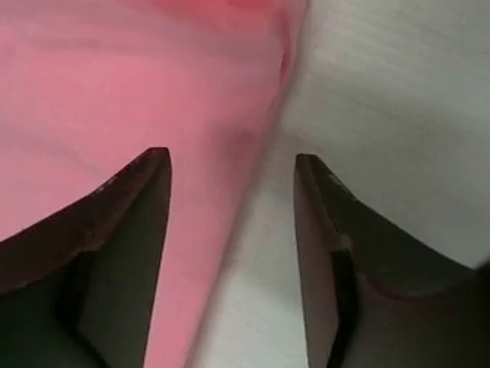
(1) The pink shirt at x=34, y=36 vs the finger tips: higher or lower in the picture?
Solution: higher
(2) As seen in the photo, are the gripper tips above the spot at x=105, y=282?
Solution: yes
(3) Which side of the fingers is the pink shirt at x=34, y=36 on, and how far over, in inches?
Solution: left by 3.1in
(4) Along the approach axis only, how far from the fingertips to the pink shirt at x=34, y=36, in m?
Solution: approx. 0.075m
